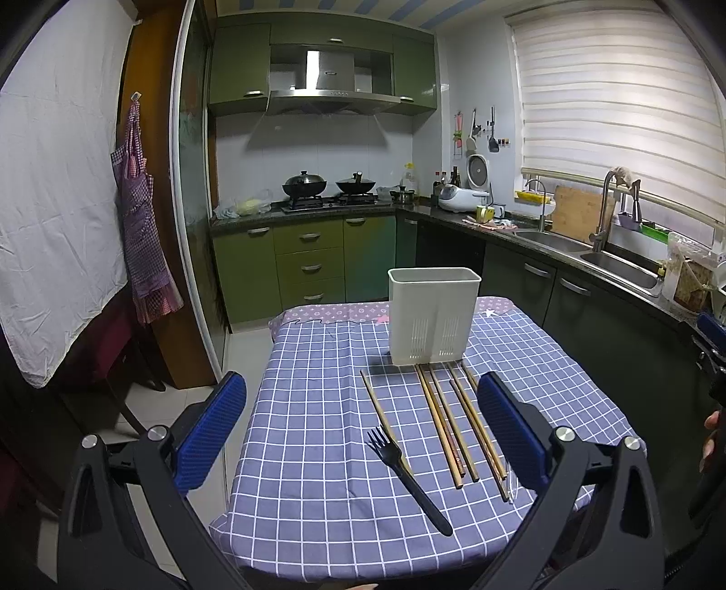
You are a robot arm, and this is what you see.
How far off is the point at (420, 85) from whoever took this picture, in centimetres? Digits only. 173.8
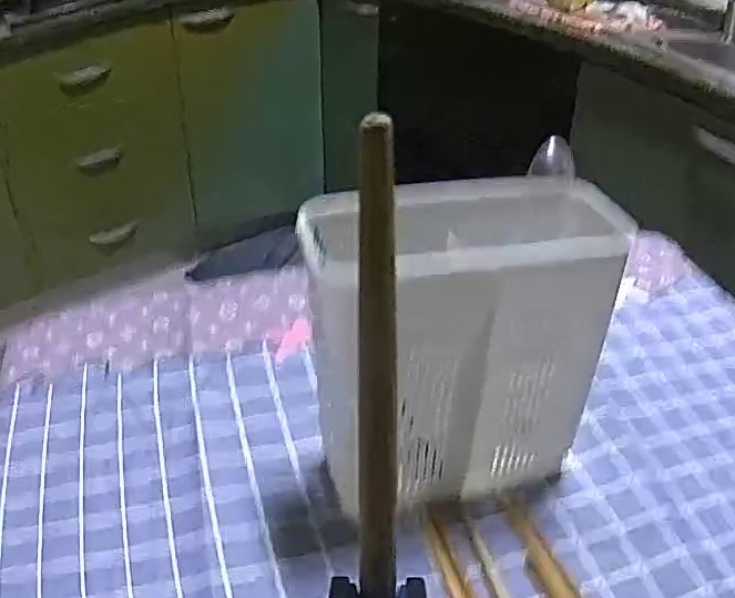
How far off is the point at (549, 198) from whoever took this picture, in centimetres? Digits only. 33.3
